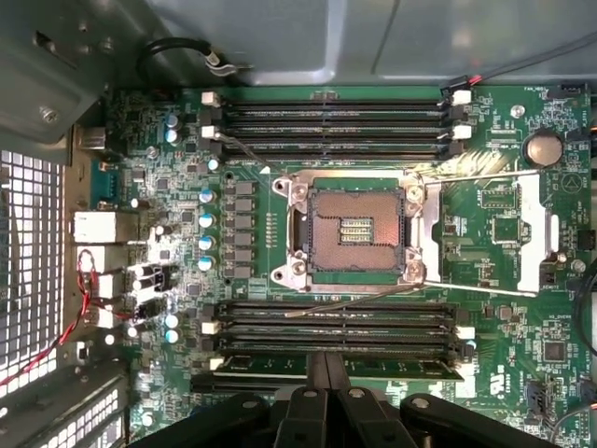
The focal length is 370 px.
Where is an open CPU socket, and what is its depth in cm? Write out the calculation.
Pixel: (353, 230)
Edges: (287, 231), (431, 231)
Size in pixels = 431 - 287 = 144 px
Real size ≈ 8.6 cm
Depth = focal length × real size / size in pixels = 370 × 8.6 / 144 = 22.1 cm
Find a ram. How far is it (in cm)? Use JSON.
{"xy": [401, 368], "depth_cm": 20.7}
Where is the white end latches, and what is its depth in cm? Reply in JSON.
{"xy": [212, 329], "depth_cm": 21.2}
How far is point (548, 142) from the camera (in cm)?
21.8
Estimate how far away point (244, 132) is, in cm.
23.1
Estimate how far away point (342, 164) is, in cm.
23.0
